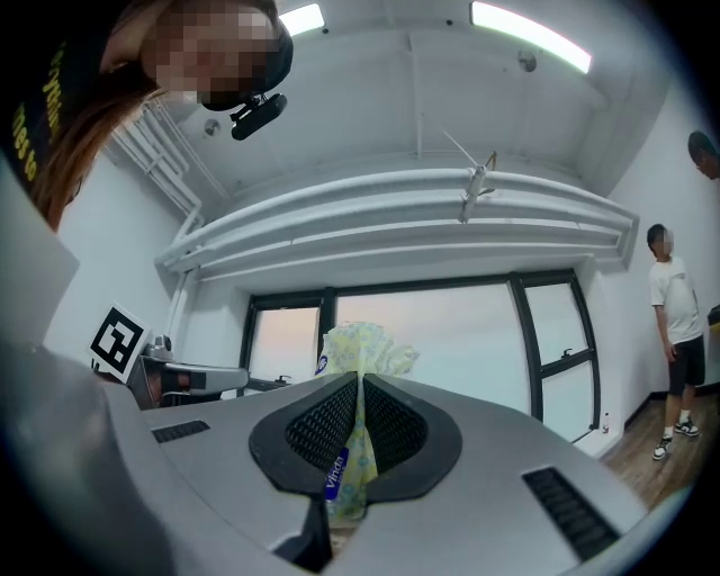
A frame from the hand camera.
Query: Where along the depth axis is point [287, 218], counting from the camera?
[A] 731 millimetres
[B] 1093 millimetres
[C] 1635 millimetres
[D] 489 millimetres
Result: B
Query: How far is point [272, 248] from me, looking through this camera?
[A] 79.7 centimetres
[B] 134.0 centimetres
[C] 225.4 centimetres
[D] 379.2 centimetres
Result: B
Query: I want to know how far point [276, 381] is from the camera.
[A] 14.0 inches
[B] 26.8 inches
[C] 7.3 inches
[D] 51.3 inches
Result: D
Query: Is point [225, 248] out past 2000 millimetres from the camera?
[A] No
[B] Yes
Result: A
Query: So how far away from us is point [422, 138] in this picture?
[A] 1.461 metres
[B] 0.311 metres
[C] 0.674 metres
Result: A
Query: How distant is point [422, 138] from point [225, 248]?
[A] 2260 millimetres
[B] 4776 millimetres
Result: A
